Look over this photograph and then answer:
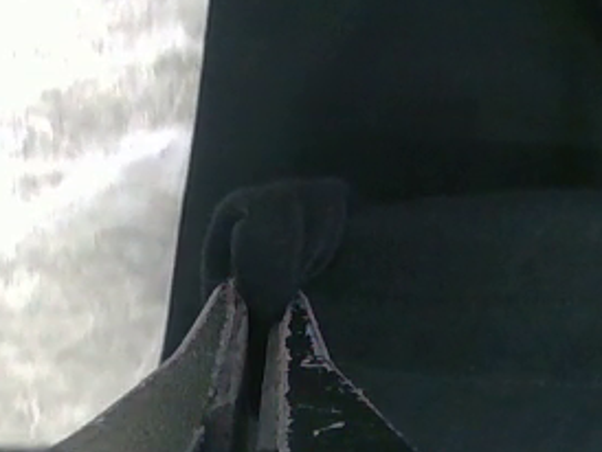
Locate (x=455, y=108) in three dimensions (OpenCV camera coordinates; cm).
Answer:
(3.8, -2.9, 20.8)

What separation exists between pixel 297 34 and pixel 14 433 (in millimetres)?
123

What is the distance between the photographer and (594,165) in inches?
8.67

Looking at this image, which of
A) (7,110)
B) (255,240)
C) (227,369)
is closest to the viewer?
(227,369)

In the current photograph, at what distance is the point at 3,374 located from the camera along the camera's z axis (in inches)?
8.39

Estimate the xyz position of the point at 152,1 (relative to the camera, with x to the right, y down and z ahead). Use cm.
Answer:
(-3.2, -4.9, 18.7)

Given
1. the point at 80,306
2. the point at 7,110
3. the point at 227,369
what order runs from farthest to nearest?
the point at 80,306
the point at 7,110
the point at 227,369

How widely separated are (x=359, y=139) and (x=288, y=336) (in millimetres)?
97

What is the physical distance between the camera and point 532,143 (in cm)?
21.5

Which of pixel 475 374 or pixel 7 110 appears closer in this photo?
pixel 7 110

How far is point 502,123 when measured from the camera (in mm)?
212

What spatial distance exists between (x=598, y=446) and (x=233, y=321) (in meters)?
0.164

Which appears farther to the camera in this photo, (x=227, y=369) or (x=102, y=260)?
(x=102, y=260)

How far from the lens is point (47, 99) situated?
191 mm

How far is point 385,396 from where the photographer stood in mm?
223

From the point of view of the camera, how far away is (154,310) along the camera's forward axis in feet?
0.706

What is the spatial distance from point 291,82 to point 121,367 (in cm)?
8.4

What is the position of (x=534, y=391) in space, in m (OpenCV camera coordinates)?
(0.063, 0.045, 0.234)

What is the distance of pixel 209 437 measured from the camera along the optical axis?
84 mm

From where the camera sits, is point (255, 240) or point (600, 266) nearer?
point (255, 240)

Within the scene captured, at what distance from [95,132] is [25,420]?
0.078 metres

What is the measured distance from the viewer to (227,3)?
19.0 cm

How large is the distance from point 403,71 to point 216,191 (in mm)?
52
